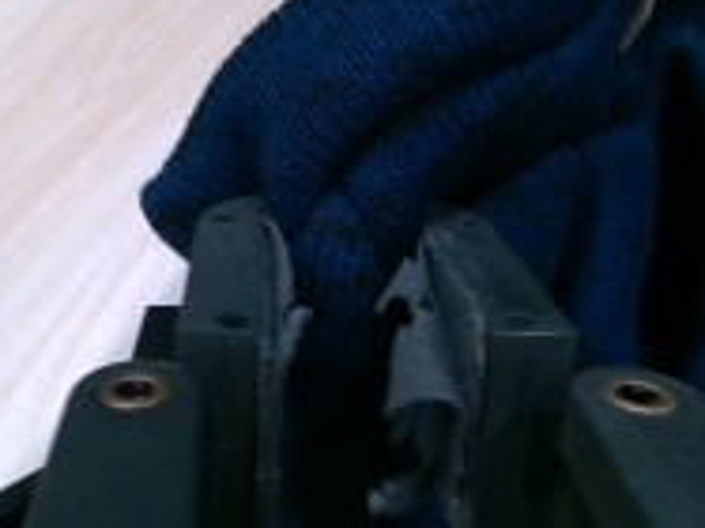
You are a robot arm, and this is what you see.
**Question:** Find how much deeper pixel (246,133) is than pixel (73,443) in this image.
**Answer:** 45 mm.

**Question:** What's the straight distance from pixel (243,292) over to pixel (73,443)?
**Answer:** 26 mm.

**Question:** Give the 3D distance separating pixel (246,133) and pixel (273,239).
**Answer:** 18 mm.

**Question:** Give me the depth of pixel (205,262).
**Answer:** 91 mm.

